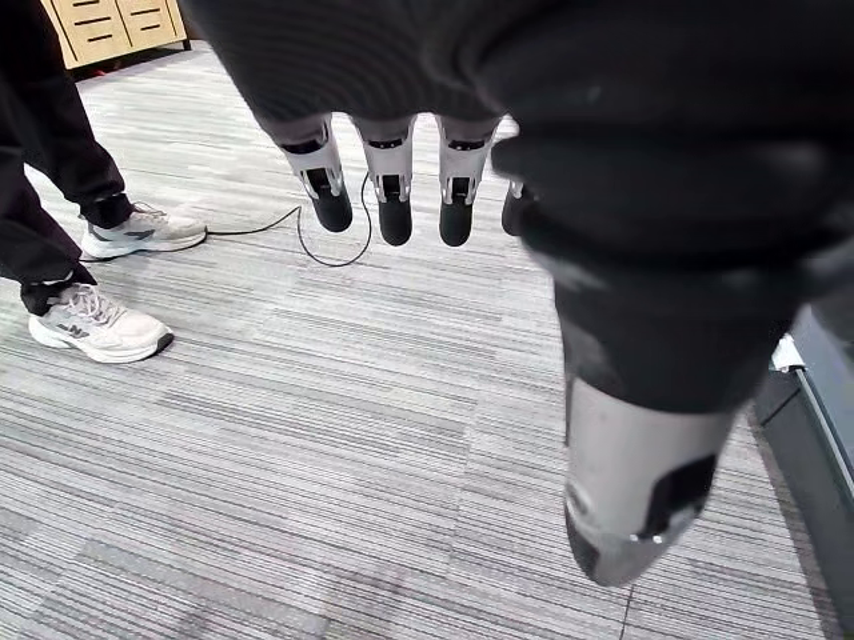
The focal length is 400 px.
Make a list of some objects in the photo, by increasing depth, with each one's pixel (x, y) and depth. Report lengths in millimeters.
1. white sneaker: [84, 319], 810 mm
2. white sneaker: [147, 228], 1107 mm

